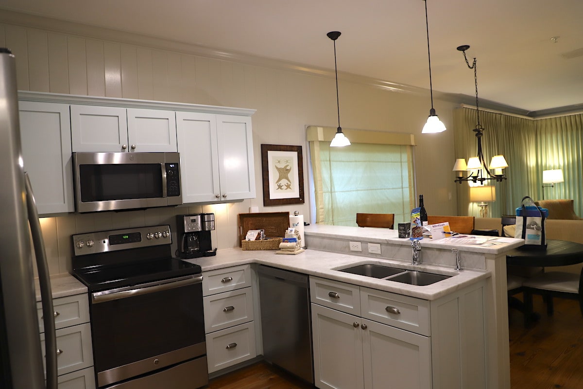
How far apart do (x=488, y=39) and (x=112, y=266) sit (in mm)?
3842

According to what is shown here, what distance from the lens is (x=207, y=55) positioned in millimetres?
3543

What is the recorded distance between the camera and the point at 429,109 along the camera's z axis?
5.64 metres

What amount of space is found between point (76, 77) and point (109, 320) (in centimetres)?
178

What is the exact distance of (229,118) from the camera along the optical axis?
329cm

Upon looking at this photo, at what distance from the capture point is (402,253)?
2.71 m

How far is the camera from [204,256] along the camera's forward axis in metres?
3.27

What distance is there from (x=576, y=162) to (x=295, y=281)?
25.5 ft

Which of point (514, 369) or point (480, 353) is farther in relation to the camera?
point (514, 369)

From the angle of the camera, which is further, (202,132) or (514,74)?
(514,74)

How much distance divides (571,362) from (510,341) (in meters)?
0.48

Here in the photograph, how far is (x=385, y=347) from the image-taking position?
2.12 meters

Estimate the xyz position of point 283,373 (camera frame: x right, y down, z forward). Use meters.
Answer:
(-0.06, 1.36, 2.99)

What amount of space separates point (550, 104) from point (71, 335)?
843 centimetres

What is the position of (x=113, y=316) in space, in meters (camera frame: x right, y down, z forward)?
(-1.10, 0.75, 2.42)

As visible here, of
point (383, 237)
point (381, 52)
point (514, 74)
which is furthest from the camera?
point (514, 74)

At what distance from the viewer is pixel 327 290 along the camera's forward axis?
248 cm

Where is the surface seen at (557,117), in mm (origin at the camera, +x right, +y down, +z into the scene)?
(5420, -1572, 7996)

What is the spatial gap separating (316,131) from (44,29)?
254 centimetres

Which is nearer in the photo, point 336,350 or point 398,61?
point 336,350

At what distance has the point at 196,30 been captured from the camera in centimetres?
314

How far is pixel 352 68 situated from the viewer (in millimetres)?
4367

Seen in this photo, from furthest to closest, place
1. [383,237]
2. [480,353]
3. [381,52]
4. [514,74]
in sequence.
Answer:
1. [514,74]
2. [381,52]
3. [383,237]
4. [480,353]
